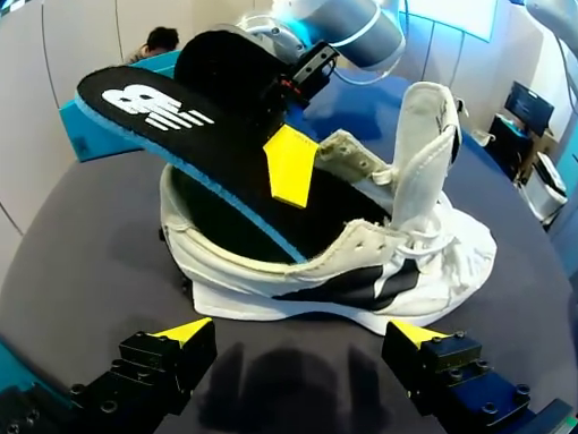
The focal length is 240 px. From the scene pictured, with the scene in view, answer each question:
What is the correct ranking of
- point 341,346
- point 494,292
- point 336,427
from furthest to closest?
point 494,292 > point 341,346 > point 336,427

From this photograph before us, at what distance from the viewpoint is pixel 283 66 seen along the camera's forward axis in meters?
0.155

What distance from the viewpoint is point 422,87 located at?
0.106 meters

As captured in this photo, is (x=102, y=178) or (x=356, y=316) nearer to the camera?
(x=356, y=316)

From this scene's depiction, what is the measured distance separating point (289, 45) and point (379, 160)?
0.172 metres

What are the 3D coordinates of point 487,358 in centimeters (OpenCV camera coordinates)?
(19.0, 13.3, 13.9)

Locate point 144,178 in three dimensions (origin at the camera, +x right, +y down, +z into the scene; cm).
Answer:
(-22.1, -6.2, 31.6)

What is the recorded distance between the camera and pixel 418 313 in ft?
0.481

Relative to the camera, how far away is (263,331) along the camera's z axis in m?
0.175

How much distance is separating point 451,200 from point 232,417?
0.367 m

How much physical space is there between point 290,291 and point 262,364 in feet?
0.229

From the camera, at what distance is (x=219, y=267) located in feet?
0.429

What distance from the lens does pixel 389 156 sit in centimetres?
35.6

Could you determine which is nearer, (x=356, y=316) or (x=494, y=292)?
(x=356, y=316)

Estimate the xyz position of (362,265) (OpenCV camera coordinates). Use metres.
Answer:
(0.042, 0.028, 0.131)

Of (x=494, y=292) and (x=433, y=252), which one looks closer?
(x=433, y=252)

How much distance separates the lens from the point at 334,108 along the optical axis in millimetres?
492

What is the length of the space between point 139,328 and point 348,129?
1.418 feet

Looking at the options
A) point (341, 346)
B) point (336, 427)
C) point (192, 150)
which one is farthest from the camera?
point (341, 346)

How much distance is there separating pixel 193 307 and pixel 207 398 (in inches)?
3.15

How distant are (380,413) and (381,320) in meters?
0.077

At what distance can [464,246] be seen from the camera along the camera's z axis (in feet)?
0.457

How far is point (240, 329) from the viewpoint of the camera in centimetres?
17.6
